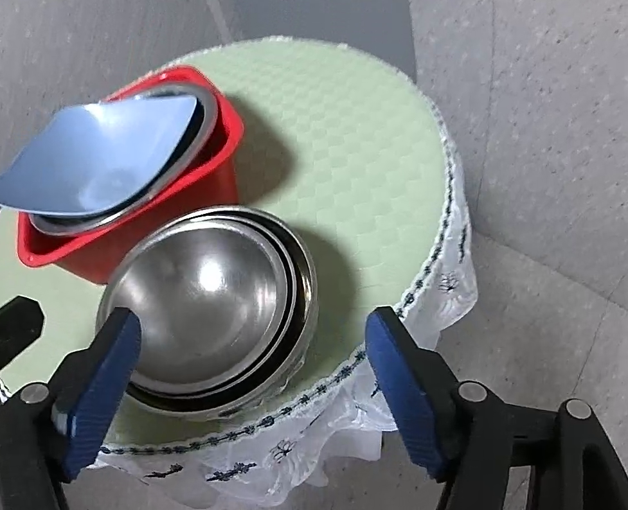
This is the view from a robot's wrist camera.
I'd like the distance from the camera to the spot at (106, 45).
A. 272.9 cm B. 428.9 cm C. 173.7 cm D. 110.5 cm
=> D
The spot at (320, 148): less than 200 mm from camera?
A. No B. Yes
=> A
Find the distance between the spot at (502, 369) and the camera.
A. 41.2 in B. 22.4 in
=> A
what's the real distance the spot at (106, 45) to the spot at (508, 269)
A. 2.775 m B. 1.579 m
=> B
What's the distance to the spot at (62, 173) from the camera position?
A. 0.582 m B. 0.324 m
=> B
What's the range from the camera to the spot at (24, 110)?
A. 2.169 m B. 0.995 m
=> B
